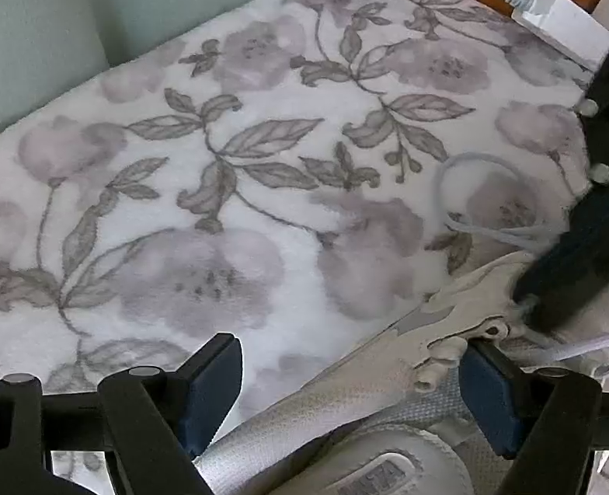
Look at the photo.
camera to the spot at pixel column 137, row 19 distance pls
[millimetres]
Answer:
343 millimetres.
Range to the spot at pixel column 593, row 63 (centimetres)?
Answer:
Depth: 33.6 centimetres.
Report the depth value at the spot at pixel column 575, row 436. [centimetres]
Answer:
Close to 7.3 centimetres.
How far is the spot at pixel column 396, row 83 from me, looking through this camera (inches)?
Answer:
That's 13.5 inches.
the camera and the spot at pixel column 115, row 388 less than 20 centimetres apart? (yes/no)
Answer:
yes
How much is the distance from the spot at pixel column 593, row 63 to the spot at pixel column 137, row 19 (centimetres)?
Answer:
Looks like 30.2 centimetres.
